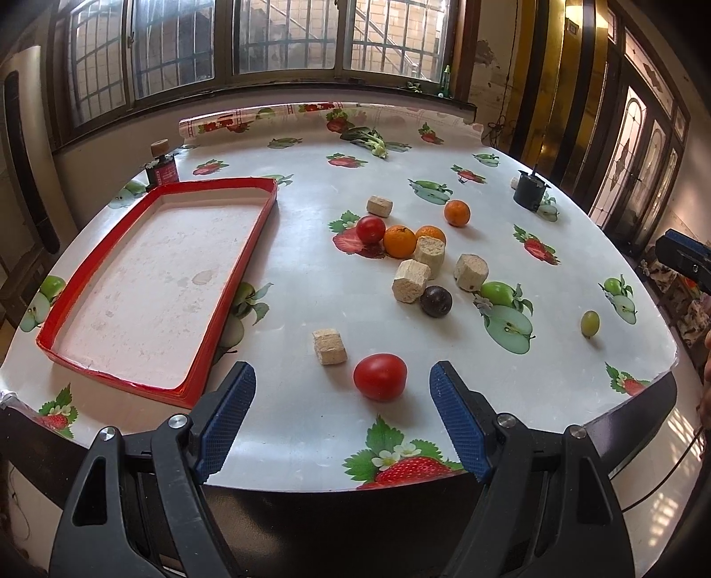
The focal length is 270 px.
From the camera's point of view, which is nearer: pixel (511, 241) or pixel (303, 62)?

Pretty sure it's pixel (511, 241).

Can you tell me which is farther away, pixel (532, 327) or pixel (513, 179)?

It's pixel (513, 179).

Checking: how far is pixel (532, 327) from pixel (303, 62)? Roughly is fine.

approx 165 cm

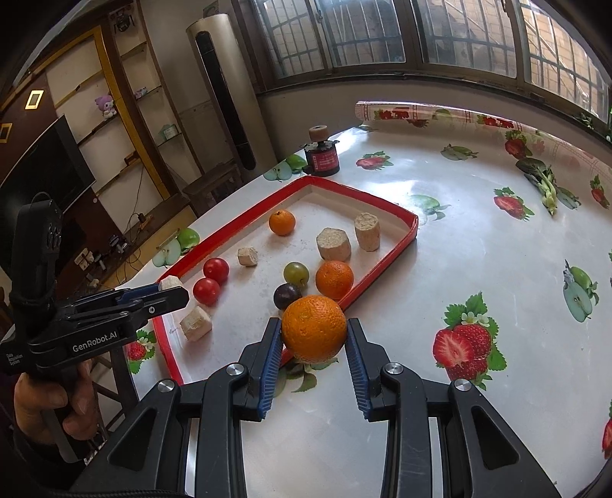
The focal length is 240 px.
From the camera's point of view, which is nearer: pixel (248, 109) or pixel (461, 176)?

Pretty sure it's pixel (461, 176).

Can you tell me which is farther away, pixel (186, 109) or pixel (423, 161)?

It's pixel (186, 109).

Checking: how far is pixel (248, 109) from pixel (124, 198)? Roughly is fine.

approx 129 cm

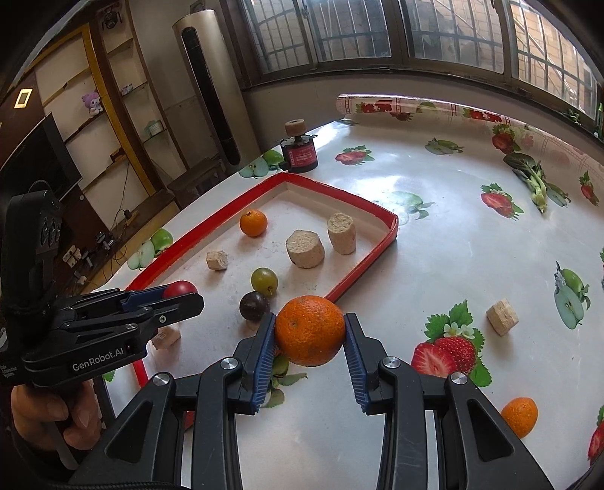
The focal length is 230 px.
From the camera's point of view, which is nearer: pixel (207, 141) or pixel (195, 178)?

Pretty sure it's pixel (195, 178).

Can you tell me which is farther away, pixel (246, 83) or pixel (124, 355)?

It's pixel (246, 83).

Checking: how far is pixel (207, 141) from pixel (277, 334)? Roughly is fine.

approx 220 cm

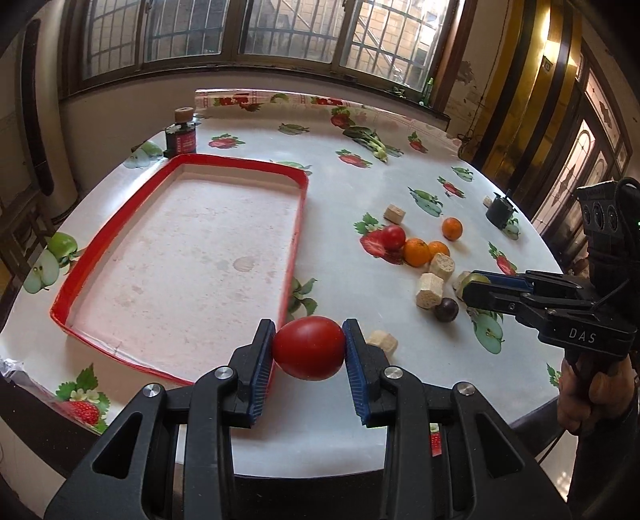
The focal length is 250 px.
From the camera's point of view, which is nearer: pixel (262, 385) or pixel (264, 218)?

Pretty sure it's pixel (262, 385).

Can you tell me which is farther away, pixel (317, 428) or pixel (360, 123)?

It's pixel (360, 123).

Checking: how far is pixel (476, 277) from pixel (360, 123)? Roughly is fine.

approx 64 cm

